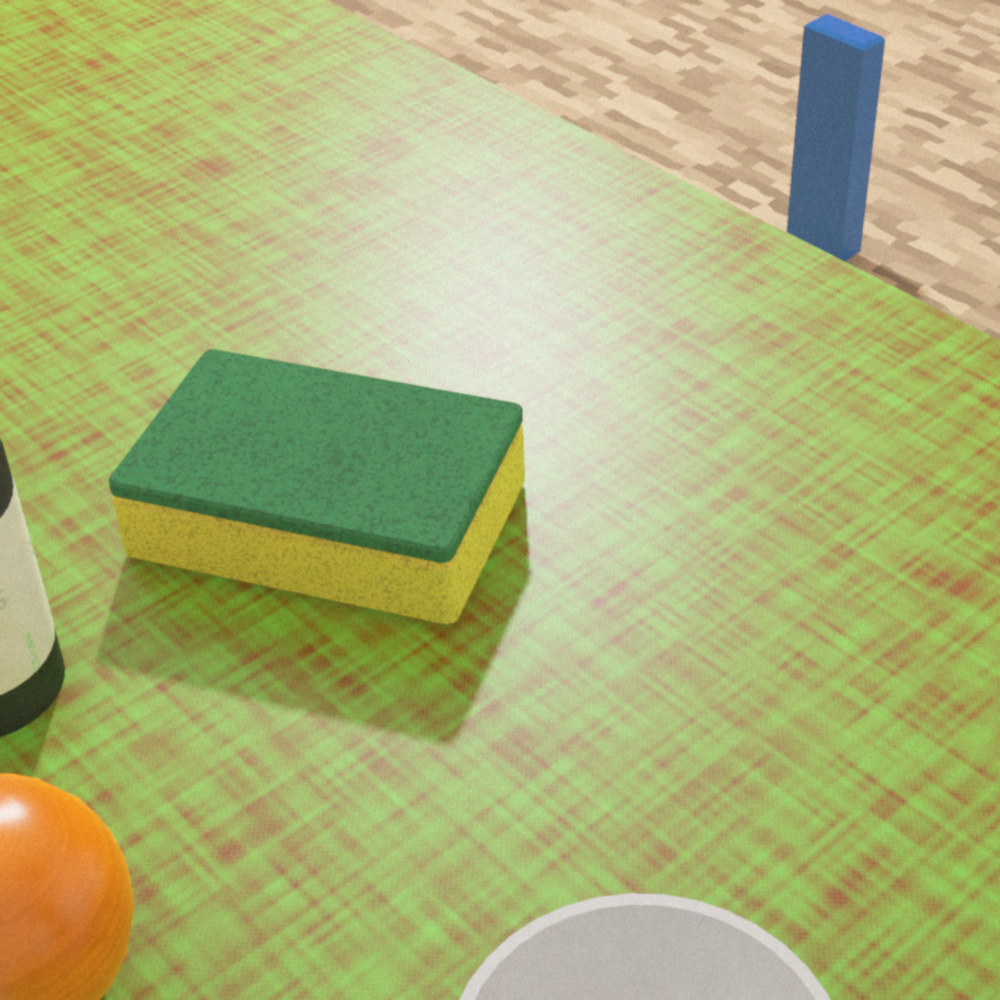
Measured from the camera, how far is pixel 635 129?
2.021m

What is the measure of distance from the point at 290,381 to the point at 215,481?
49 mm

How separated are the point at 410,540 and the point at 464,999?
137mm

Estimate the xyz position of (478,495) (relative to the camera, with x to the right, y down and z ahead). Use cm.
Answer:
(-0.6, -0.1, 49.3)

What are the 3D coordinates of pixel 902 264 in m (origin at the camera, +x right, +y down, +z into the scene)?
(0.407, -0.238, 1.798)

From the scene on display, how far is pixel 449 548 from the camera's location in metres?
0.477

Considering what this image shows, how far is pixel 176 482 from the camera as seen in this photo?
50.1cm

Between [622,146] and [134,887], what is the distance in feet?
5.420

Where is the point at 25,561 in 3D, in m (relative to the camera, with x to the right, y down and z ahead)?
(-0.121, 0.016, 0.453)

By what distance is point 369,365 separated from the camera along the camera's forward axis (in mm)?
590

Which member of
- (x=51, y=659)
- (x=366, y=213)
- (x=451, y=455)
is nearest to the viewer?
(x=51, y=659)

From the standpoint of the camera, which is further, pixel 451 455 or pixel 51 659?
pixel 451 455

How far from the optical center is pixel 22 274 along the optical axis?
63.8 cm

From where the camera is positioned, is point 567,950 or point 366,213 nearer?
point 567,950

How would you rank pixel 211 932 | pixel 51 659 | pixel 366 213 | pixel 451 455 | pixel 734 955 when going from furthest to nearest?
pixel 366 213 → pixel 451 455 → pixel 51 659 → pixel 211 932 → pixel 734 955

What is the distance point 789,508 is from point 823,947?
0.154 m

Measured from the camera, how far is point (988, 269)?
1786 mm

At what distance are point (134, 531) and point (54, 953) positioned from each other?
16.6 centimetres

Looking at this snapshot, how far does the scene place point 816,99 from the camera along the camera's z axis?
1714 mm

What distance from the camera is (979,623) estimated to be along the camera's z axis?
491 millimetres

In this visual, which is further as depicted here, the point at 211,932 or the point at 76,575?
the point at 76,575

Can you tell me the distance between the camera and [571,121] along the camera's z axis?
2.040m

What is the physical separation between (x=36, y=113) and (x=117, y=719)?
345 mm
